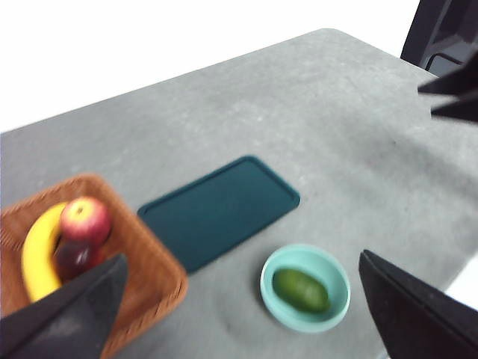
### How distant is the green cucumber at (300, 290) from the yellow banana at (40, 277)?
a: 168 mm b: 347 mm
b: 347 mm

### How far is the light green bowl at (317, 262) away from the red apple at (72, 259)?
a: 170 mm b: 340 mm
b: 340 mm

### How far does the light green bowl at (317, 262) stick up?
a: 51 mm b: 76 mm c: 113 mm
a: 51 mm

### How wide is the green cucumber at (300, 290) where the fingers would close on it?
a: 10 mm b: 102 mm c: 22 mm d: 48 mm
d: 48 mm

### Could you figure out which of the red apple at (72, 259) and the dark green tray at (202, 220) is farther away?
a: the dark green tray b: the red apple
a: the dark green tray

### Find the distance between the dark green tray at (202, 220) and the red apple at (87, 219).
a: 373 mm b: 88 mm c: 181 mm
c: 181 mm

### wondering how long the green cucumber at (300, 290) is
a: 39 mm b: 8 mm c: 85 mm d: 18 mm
c: 85 mm

